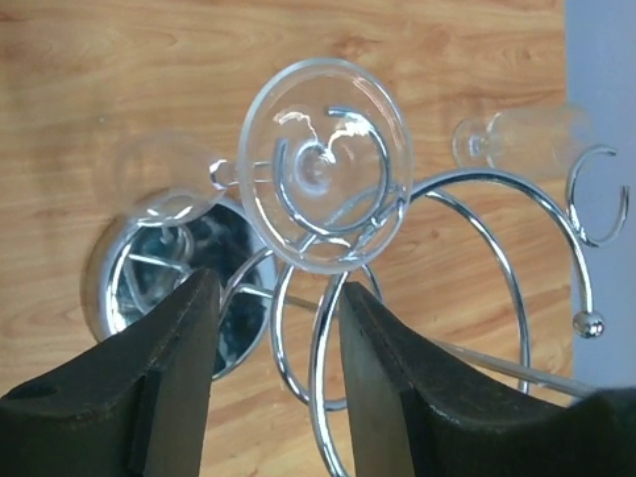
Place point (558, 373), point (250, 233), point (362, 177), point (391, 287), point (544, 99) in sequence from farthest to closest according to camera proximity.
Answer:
point (558, 373) > point (544, 99) > point (391, 287) > point (250, 233) > point (362, 177)

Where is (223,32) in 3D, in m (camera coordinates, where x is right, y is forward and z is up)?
(-0.072, 0.418, 0.155)

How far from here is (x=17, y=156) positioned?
338mm

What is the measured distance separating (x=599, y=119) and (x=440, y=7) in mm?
327

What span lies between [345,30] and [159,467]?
46.6 cm

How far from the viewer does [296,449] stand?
0.499 metres

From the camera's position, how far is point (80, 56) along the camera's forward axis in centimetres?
35.6

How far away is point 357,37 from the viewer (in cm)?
50.2

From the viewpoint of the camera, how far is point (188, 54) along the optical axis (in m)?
0.403

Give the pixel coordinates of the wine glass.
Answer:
(325, 165)

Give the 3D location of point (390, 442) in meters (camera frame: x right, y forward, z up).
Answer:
(0.010, 0.080, -0.028)

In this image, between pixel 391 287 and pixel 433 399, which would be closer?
pixel 433 399

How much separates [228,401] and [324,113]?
1.069 feet

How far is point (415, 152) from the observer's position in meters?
0.562

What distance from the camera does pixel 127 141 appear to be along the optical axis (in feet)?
1.246

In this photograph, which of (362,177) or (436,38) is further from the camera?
(436,38)

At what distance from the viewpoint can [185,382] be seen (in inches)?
3.96

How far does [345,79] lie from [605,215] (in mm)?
706
